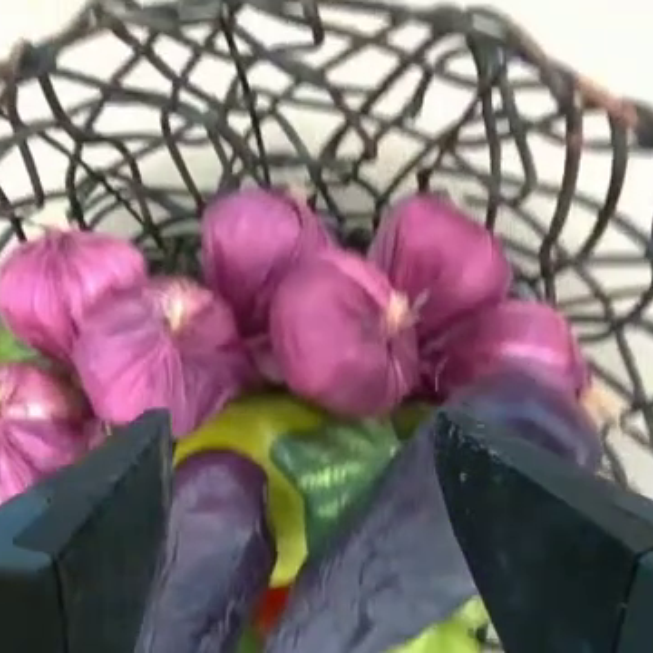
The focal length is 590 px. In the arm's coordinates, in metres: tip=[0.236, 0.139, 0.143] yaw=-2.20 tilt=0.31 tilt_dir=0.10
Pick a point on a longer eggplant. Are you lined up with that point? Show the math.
Longer eggplant: pixel (216, 563)
Going straight down, the gripper lands at: (332, 376)
Gap right in the picture: about -0.029 m
Gap up in the picture: about -0.051 m
Picture right, in the arm's axes = (cos(yaw), sin(yaw)) = (cos(-2.20), sin(-2.20)) = (-0.589, -0.808)
Picture up, in the arm's axes = (-sin(yaw), cos(yaw)) = (0.808, -0.589)
Move = gap right * picture right + gap up * picture up = -0.029 * (-0.589, -0.808) + (-0.051) * (0.808, -0.589) = (-0.024, 0.053) m
Target = tip + move = (0.236, 0.139) + (-0.024, 0.053) = (0.212, 0.192) m
Distance to move = sqrt((-0.024)^2 + 0.053^2) = 0.058 m
Lined up (within 0.02 m)? 0.058 >= 0.02, so no
